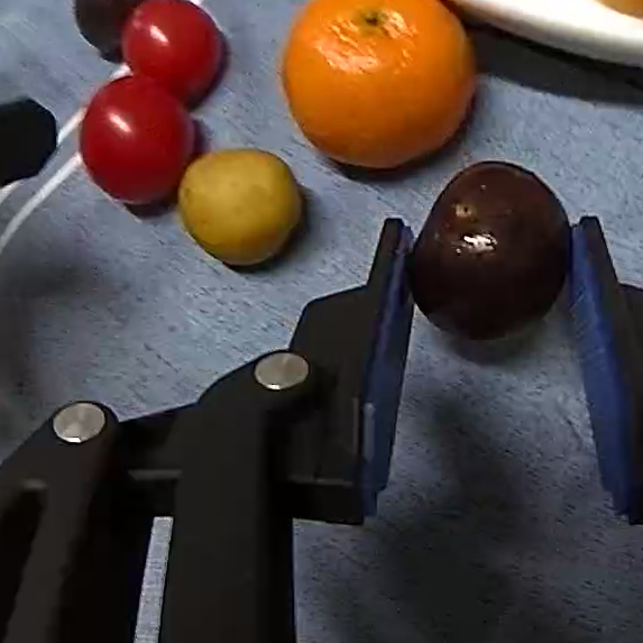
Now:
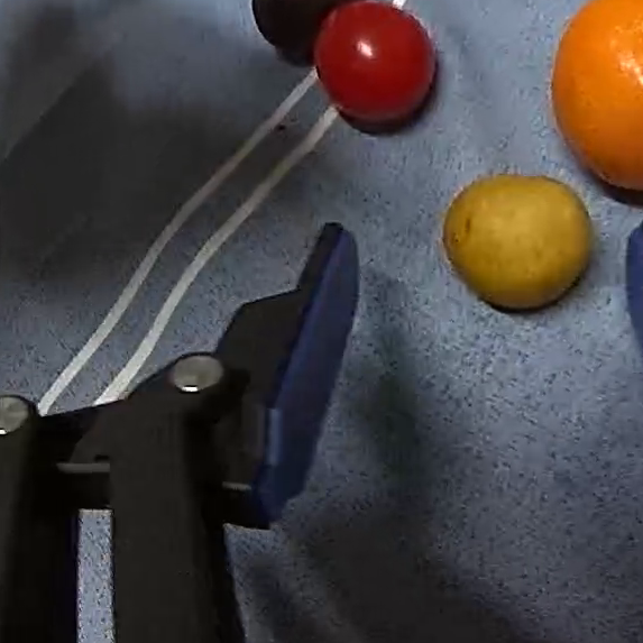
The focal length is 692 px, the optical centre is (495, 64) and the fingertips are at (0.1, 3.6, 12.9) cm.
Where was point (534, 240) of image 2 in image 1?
[235, 204]
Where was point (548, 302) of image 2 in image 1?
[264, 261]
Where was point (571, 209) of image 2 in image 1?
[276, 179]
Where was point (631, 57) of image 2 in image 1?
[325, 44]
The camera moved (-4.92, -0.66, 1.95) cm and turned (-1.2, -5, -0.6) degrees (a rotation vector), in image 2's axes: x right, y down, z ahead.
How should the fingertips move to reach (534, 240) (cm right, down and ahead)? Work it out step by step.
In image 1: (235, 204)
Lens distortion: too large to triangulate
Depth by eye ≈ 12.1 cm
Right of the camera = (x − centre x) × depth ÷ focal length = (534 − 495) × 12.1 ÷ 692 = 0.7 cm
Down from the camera = (y − centre y) × depth ÷ focal length = (240 − 64) × 12.1 ÷ 692 = 3.1 cm
Offset = (right, down, depth) − fingertips = (0.7, 3.1, 12.1) − (0.1, 3.6, 12.9) = (0.6, -0.5, -0.8) cm
Would the fingertips close on that exact spot? yes
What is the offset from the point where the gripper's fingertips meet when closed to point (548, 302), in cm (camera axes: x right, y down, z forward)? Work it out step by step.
In image 1: (264, 261)
Lens distortion: too large to triangulate
Depth by eye ≈ 12.7 cm
Right of the camera ≈ 1.0 cm
Down from the camera ≈ 4.6 cm
Offset = (right, down, depth) − fingertips = (1.0, 4.6, 12.7) − (0.1, 3.6, 12.9) = (0.9, 1.0, -0.2) cm
Would the fingertips close on that exact spot? yes
